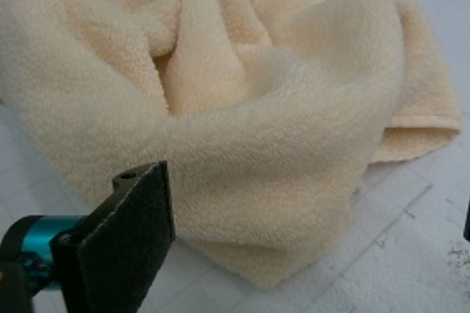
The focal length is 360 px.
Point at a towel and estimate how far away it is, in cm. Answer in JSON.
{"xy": [235, 75], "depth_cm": 16.9}
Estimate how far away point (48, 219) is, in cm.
7.5
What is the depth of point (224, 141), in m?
0.126
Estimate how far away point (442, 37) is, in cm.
27.7
